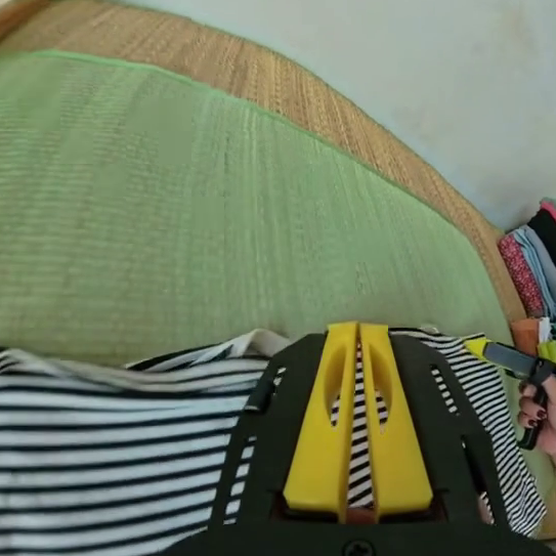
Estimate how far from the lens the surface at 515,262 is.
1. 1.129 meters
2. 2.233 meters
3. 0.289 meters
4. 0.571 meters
1.

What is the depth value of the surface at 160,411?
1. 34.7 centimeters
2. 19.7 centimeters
2.

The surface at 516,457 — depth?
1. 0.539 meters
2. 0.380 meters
2.

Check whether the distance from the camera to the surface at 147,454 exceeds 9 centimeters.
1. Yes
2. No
1.

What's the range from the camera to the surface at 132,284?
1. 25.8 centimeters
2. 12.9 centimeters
1.

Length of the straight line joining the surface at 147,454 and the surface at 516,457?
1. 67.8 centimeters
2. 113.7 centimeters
1.

